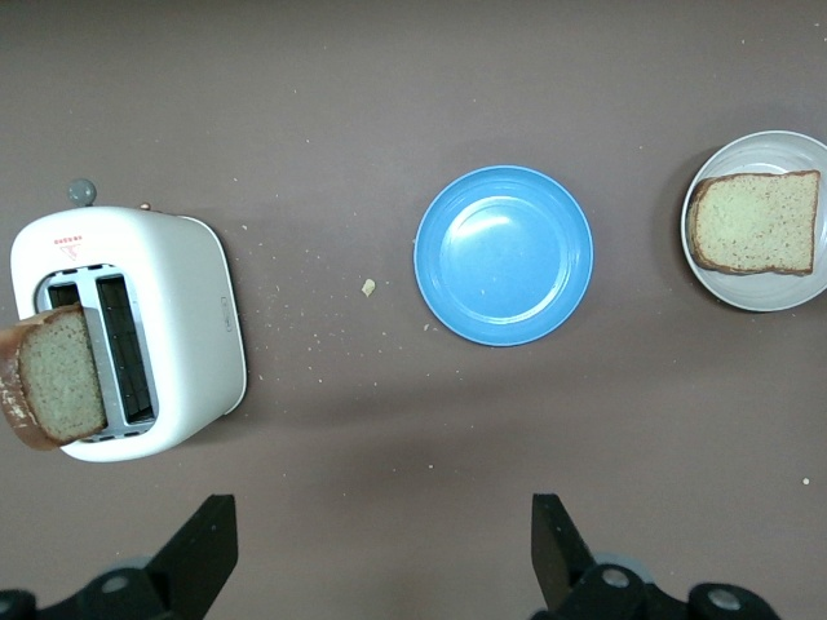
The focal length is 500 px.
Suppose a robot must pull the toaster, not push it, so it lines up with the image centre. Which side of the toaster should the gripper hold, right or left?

right

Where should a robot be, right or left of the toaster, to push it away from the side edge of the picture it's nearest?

left

